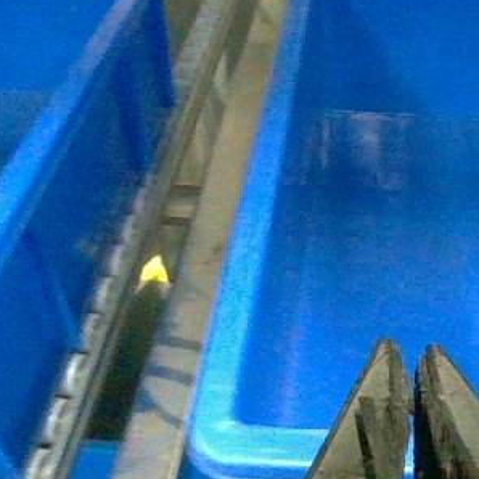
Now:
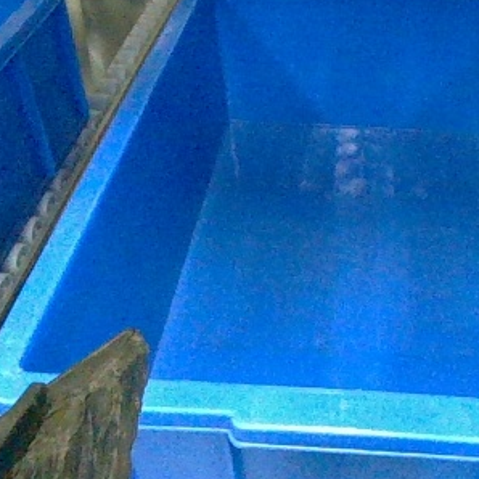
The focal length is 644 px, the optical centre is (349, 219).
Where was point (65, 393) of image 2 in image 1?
on the gripper
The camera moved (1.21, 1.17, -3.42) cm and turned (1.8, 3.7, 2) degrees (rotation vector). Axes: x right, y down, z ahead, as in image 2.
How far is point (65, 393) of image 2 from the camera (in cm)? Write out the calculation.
Same point in image 1: it moves with the camera, so can't triangulate
Estimated depth ≈ 8.6 cm
